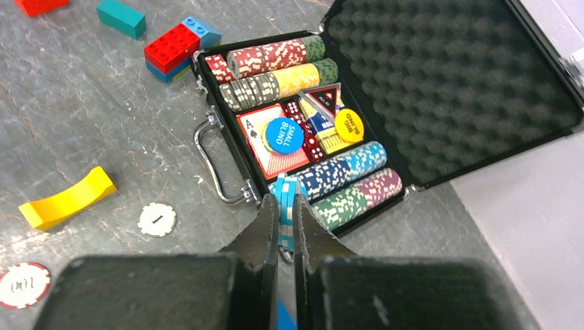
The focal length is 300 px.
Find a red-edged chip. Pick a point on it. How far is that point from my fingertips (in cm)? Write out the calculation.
Where the fingertips would meet: pixel (288, 200), depth ≈ 14.9 cm
Red-edged chip: pixel (25, 281), depth ≈ 27.6 cm
Forward = object depth - fingertip depth = 27.6 - 14.9 = 12.7 cm
Right of the fingertips ≈ -24.8 cm
Down from the fingertips ≈ 9.1 cm
Total distance = √(forward² + right² + down²) = √(12.7² + (-24.8)² + 9.1²) = 29.3 cm
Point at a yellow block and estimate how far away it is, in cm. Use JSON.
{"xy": [45, 212], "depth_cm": 28.6}
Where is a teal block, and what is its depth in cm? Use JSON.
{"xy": [124, 18], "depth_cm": 37.7}
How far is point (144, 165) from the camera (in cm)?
34.9
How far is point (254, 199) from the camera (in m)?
0.345
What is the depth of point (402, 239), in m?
0.434
